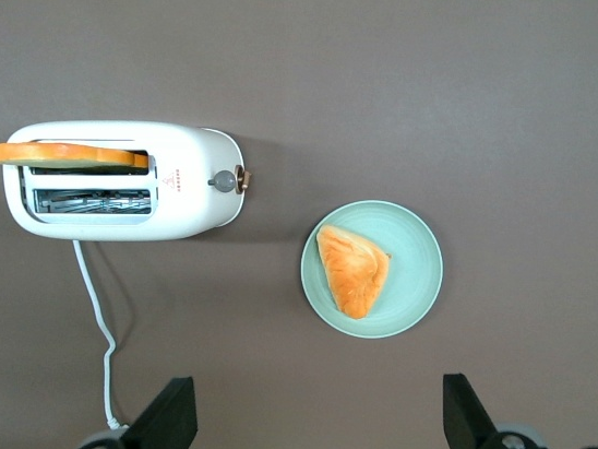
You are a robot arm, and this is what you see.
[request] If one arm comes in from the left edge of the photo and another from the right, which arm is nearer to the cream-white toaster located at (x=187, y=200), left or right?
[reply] Left
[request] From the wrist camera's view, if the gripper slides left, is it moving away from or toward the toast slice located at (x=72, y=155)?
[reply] Toward
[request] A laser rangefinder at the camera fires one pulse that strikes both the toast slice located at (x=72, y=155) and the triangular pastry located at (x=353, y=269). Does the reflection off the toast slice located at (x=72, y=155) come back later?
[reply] No
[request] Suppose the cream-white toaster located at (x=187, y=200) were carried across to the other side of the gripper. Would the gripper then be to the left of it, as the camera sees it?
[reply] Yes
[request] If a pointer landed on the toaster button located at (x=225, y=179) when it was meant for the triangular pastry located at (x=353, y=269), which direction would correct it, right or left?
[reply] Right
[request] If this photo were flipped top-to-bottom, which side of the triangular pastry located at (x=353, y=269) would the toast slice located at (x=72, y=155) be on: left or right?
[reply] Left
